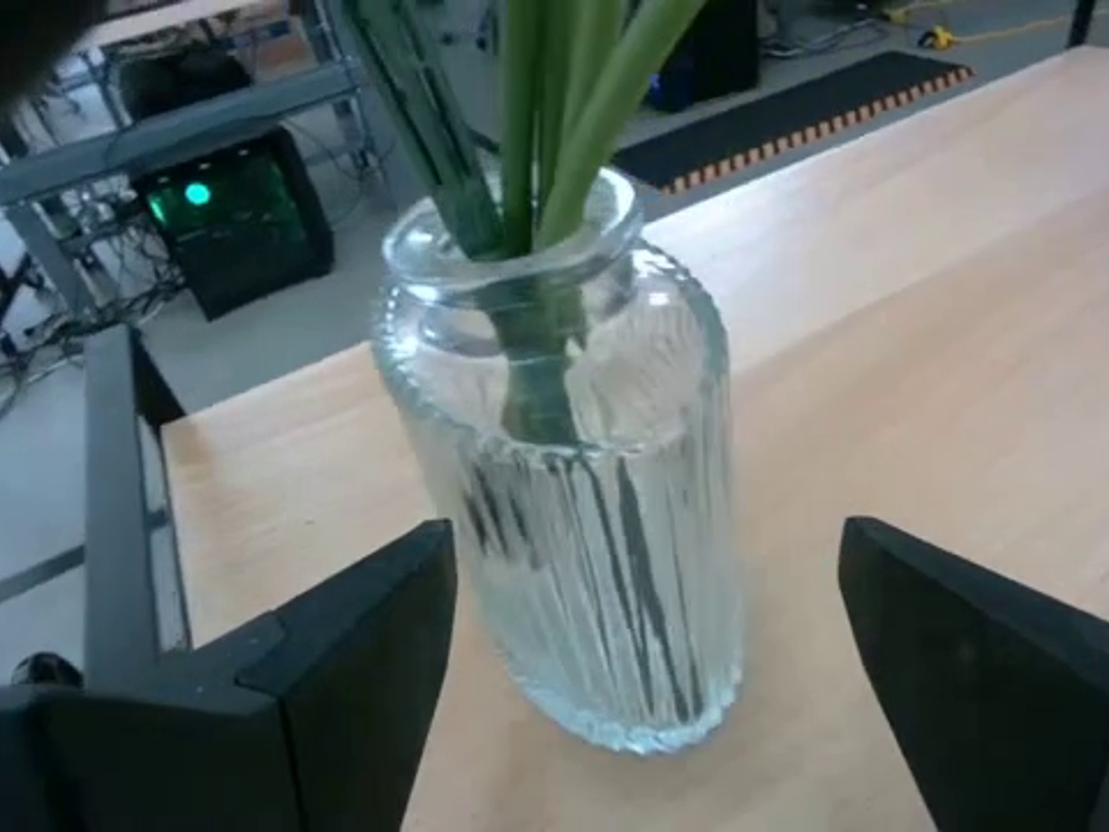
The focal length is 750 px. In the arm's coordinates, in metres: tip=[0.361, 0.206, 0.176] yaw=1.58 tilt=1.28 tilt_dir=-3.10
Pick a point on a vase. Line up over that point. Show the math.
Vase: pixel (590, 424)
Where the gripper would land: (656, 553)
Error right in the image ≈ -0.007 m
Error up in the image ≈ 0.000 m
Image right, in the arm's axes = (cos(yaw), sin(yaw)) = (cos(1.58), sin(1.58)) = (-0.009, 1.000)
Image up, in the arm's axes = (-sin(yaw), cos(yaw)) = (-1.000, -0.009)
Move = error right × image right + error up × image up = -0.007 × (-0.009, 1.000) + 0.000 × (-1.000, -0.009) = (0.000, -0.007) m
Goal = tip + move = (0.361, 0.206) + (0.000, -0.007) = (0.361, 0.199) m
Distance to move = √(0.000² + (-0.007)²) = 0.007 m
Already lined up (within 0.02 m)? 0.007 < 0.02, so yes
